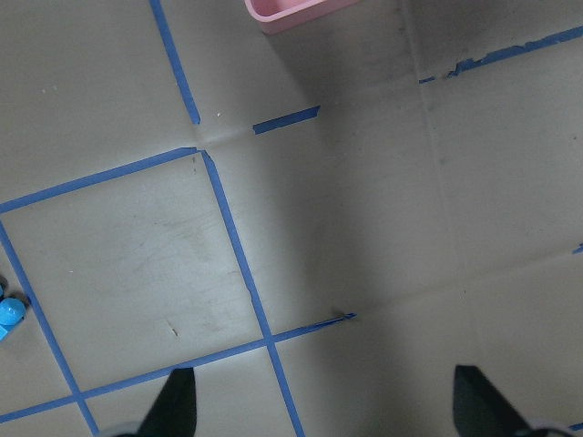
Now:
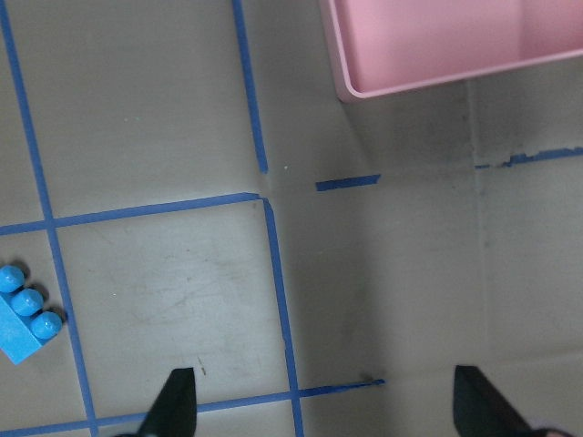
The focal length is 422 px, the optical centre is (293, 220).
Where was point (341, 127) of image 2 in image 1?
[268, 60]
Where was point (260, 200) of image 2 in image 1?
[199, 153]
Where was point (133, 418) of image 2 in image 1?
[116, 386]
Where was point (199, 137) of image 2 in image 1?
[120, 96]
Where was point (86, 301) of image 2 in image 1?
[45, 282]
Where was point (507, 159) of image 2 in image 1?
[453, 68]
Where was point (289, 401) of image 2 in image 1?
[264, 347]
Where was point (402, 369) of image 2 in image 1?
[373, 301]
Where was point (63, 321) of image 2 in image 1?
[26, 305]
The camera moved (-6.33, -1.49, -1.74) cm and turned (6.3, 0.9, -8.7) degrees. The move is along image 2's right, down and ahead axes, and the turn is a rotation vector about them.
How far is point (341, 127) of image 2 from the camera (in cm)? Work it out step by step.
In image 1: (268, 60)
Lens distortion: small
With the camera's turn undone = (268, 60) rotated by (-6.3, -0.9, 8.7) degrees = (283, 109)
Shift in x = 283 - 341 = -58 px
Pixels from centre = 283 - 293 = -10 px
Depth = (focal length × move right - pixels from centre × move ahead) / shift = (422 × (-6.33) - (-10) × (-1.74)) / (-58) = (-2671.26 - 17.4) / (-58) = -2688.66 / (-58) = 46.4 cm
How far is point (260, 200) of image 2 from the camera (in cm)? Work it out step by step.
In image 1: (199, 153)
Lens distortion: small
With the camera's turn undone = (199, 153) rotated by (-6.3, -0.9, 8.7) degrees = (201, 186)
Shift in x = 201 - 260 = -59 px
Pixels from centre = 201 - 293 = -92 px
Depth = (focal length × move right - pixels from centre × move ahead) / shift = (422 × (-6.33) - (-92) × (-1.74)) / (-59) = (-2671.26 - 160.08) / (-59) = -2831.34 / (-59) = 48.0 cm
